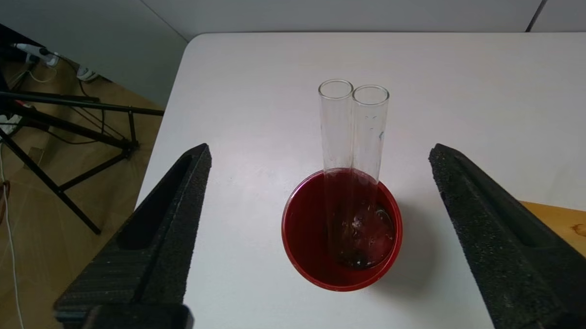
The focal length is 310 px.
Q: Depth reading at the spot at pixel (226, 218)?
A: ~34.8 centimetres
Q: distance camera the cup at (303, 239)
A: ~24.4 centimetres
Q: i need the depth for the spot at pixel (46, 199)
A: ~166.5 centimetres
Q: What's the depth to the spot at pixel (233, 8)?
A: ~35.8 centimetres
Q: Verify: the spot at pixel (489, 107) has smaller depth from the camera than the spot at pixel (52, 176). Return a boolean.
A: true
